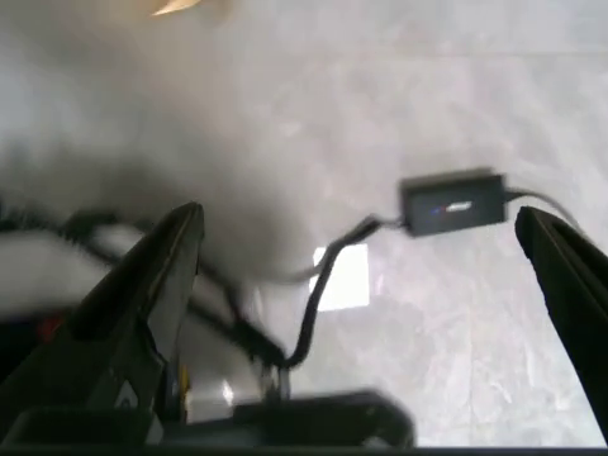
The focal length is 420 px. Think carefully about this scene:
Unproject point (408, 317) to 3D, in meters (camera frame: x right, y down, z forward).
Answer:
(0.214, 0.183, 0.842)

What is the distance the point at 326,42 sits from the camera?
2.452 feet

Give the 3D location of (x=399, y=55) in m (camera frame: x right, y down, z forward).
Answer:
(0.181, -0.326, 0.774)

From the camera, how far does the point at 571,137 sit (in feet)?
2.711

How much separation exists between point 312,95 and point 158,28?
0.280 m

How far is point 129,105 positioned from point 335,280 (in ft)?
1.591

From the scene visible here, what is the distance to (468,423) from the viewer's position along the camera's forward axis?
912 mm

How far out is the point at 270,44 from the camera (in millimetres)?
741

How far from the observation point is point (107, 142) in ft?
2.456

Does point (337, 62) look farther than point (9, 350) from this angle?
Yes

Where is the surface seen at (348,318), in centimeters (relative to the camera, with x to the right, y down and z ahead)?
(9.1, 18.0, 82.8)

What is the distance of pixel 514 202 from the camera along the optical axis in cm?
84.1

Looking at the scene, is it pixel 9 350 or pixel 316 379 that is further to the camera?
pixel 316 379

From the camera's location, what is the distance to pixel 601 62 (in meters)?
0.797

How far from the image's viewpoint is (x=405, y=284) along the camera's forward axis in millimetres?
834

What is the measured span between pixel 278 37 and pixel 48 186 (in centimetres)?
47.7

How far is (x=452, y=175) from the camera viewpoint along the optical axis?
0.815 meters

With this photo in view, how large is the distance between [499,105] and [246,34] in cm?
49.9

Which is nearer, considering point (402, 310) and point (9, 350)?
point (9, 350)

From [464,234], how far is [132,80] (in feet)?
2.222

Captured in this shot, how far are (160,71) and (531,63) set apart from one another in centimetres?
69.8
